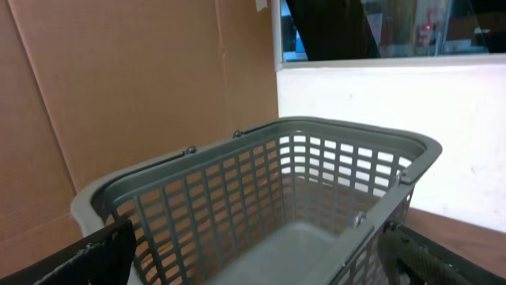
finger-to-grey basket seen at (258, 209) gap	445mm
